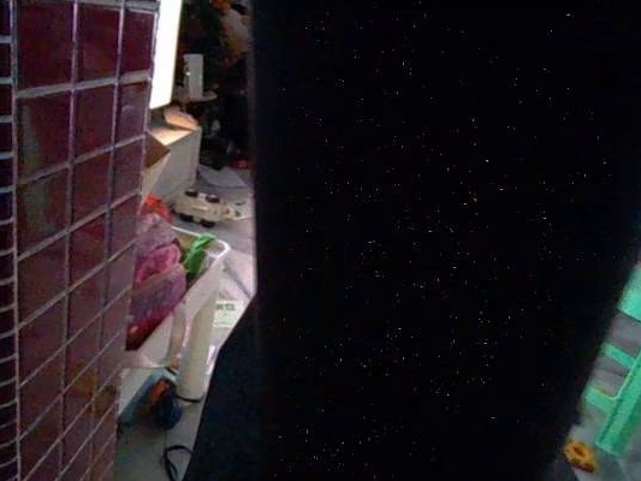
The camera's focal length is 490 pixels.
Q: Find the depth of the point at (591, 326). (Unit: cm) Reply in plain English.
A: The scene depth at the point at (591, 326) is 6.4 cm.
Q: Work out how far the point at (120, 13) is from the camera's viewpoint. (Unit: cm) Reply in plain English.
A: From the viewpoint of this photo, the point at (120, 13) is 30.1 cm away.
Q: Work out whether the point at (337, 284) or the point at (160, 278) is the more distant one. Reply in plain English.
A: Of the point at (337, 284) and the point at (160, 278), the more distant from the viewpoint is the point at (160, 278).
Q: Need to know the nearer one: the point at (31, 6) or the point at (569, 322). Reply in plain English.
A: For the point at (31, 6) versus the point at (569, 322), closer to the camera is the point at (569, 322).
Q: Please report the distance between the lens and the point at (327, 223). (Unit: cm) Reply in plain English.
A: The point at (327, 223) has a depth from the camera of 6.1 cm.
